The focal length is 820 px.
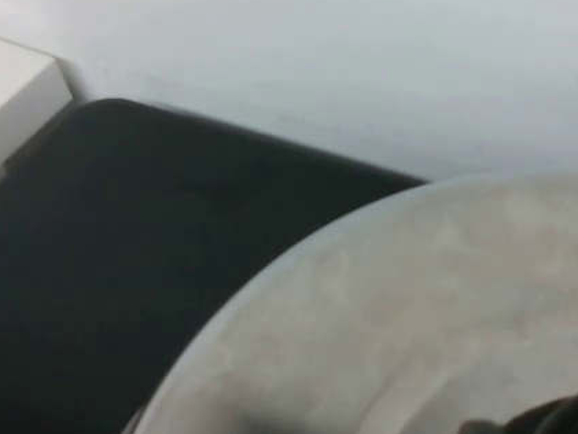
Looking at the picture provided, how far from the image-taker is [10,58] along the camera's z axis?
1.367 feet

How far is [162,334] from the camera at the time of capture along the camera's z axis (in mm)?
311

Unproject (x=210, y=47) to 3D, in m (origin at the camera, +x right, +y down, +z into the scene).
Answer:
(-0.035, -0.075, 0.373)

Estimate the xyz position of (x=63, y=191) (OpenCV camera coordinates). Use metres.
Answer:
(-0.098, -0.011, 0.362)

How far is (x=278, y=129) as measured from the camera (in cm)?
38.6

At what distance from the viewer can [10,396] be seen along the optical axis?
29.9cm

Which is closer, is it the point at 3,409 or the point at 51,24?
the point at 3,409

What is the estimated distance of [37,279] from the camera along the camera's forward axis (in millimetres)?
332

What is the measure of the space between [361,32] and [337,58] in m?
0.02

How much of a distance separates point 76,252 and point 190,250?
47mm

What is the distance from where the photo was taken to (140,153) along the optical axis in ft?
1.23

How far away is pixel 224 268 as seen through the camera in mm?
329

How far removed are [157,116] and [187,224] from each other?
70 millimetres

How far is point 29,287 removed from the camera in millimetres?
329

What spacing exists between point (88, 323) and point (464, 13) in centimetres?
18.0

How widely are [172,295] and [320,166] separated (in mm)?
90

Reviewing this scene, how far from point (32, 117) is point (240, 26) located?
4.89 inches

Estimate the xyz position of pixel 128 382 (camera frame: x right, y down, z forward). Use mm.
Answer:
(-58, 60, 299)

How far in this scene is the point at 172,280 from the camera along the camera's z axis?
0.33m
